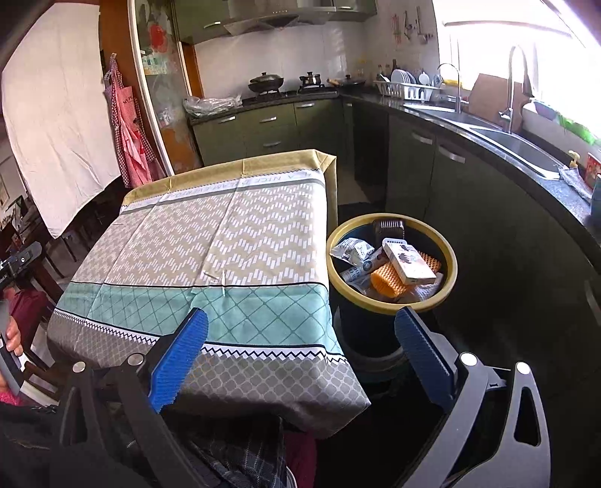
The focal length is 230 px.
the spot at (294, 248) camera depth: 33.5 centimeters
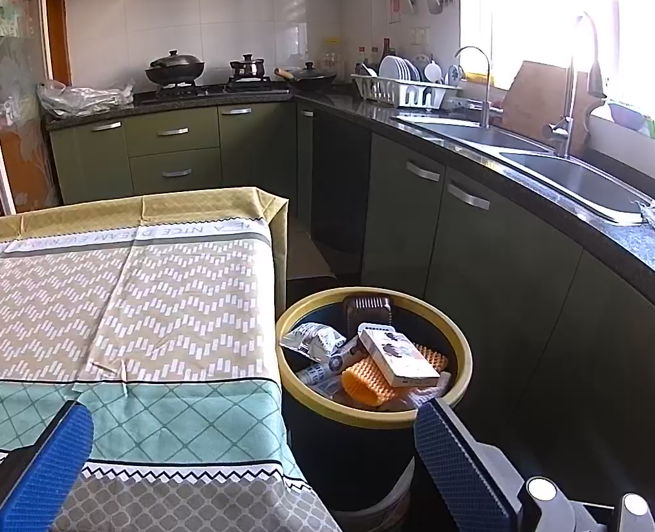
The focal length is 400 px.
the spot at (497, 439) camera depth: 72.1 centimeters
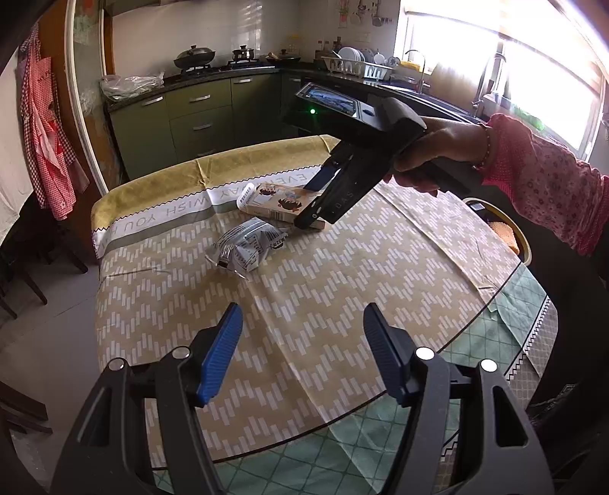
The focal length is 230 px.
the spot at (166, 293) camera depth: 21.4 centimeters
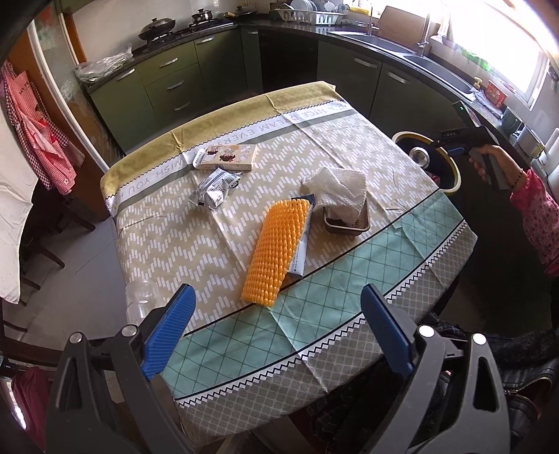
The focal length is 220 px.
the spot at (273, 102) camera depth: 46.4 centimeters
